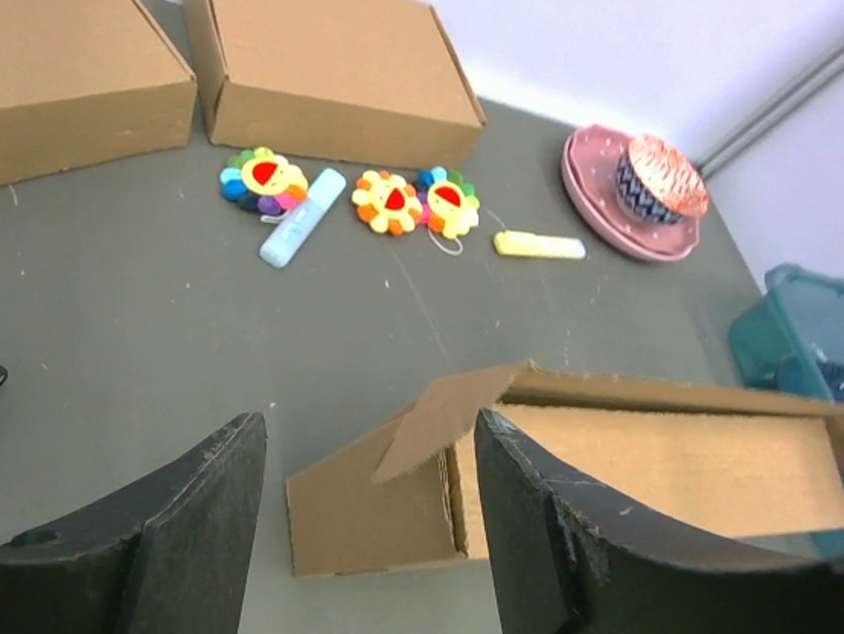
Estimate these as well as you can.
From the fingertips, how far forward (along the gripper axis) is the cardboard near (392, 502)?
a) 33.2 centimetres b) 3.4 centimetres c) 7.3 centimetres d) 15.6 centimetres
b
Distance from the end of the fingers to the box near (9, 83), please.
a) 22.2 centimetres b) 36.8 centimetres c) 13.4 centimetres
b
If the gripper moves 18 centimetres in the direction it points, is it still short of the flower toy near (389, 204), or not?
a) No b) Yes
b
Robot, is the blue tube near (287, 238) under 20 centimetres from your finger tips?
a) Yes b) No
b
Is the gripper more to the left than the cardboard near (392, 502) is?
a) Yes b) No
a
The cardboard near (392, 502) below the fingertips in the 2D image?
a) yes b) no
a
